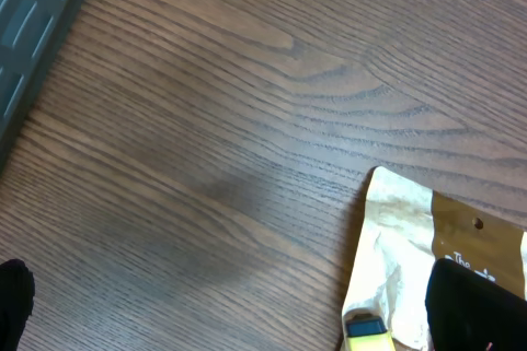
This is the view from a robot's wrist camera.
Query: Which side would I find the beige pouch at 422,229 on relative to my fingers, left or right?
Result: The answer is right.
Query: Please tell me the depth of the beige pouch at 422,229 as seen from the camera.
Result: It's about 22.6 cm away.
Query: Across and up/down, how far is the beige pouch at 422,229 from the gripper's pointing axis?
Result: Shift 12.8 cm to the right and 7.0 cm down.
